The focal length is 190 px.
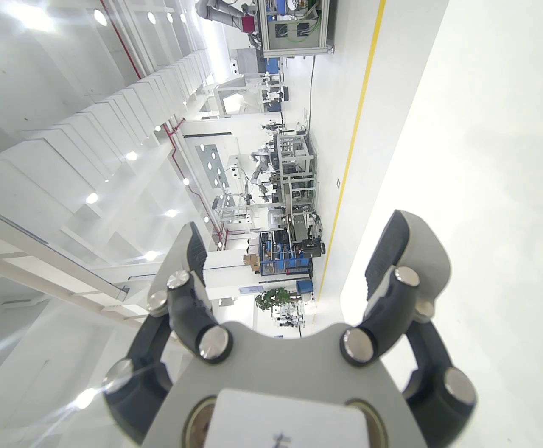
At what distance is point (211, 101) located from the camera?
22.425 feet

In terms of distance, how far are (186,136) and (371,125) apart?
7023 millimetres

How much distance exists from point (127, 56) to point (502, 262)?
677.2 centimetres

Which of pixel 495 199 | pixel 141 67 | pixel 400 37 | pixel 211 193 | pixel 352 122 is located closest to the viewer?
pixel 495 199

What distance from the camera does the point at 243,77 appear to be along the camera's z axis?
6065 mm

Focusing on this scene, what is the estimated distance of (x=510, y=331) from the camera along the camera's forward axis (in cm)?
18.9

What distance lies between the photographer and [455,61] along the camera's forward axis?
8.56 inches

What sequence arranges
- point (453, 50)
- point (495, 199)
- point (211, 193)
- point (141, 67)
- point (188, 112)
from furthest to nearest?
point (211, 193) → point (188, 112) → point (141, 67) → point (453, 50) → point (495, 199)

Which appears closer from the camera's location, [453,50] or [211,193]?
[453,50]

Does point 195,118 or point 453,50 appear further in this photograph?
point 195,118

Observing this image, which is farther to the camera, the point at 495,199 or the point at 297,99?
the point at 297,99

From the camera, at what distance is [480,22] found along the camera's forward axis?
0.19 m

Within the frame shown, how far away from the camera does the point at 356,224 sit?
2.28 m

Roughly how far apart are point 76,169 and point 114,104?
1395mm

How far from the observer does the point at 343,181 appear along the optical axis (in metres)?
2.61

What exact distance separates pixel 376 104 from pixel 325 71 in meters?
1.75

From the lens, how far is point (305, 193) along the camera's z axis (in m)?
4.73

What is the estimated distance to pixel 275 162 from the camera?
4.33 meters

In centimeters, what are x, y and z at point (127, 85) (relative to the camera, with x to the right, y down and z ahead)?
(-375.6, -290.4, 442.8)

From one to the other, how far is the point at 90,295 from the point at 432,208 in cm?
637.1

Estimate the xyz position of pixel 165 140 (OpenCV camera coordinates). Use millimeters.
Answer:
(-3762, -2126, 5782)

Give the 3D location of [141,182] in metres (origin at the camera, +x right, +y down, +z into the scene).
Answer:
(-3.538, -0.658, 4.546)

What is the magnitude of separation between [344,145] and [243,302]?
6.69 metres
